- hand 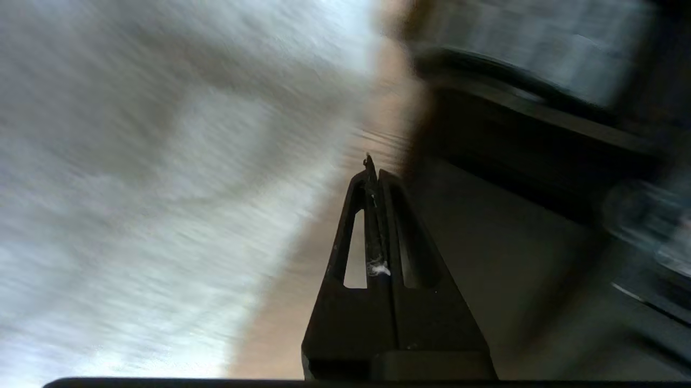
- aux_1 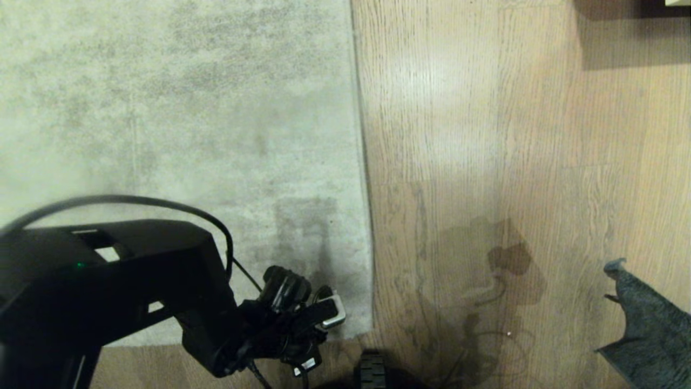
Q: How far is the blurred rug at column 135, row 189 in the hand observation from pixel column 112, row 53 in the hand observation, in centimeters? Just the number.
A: 4.9
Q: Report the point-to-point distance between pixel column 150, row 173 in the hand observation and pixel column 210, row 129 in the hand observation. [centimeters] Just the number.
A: 2.8
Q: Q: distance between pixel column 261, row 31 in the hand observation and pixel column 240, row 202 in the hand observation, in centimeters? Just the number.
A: 7.9
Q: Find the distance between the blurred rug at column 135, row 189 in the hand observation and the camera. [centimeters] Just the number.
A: 13.4
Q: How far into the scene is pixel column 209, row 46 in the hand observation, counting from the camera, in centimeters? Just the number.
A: 12.8
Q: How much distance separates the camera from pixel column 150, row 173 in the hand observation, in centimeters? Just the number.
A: 13.4
